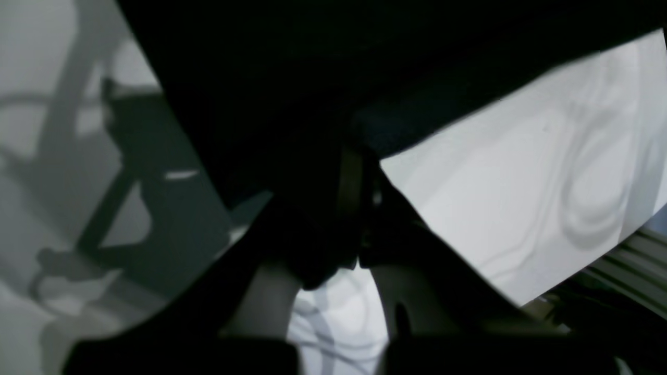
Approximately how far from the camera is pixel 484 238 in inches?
9.12

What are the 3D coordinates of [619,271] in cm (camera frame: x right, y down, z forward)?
(31.2, 9.0, 30.9)

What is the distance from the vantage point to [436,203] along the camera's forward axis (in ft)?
0.681

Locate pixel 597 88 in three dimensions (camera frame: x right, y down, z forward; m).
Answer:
(0.200, -0.079, 0.216)

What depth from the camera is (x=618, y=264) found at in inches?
12.11

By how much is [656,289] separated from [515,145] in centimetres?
25.5

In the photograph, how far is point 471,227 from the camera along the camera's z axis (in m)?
0.224

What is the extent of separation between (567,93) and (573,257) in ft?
0.538

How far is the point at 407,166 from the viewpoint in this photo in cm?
19.1

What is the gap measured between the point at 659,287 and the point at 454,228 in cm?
26.2

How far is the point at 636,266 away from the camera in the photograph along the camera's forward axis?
0.298 meters

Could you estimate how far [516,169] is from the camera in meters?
0.219

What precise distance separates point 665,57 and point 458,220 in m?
0.225

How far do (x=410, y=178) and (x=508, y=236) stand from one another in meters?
0.115

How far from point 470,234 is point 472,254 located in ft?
0.067

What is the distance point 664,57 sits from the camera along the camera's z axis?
9.00 inches

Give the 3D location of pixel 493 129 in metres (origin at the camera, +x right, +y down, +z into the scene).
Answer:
(0.110, -0.044, 0.201)

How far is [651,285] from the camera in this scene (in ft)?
0.954
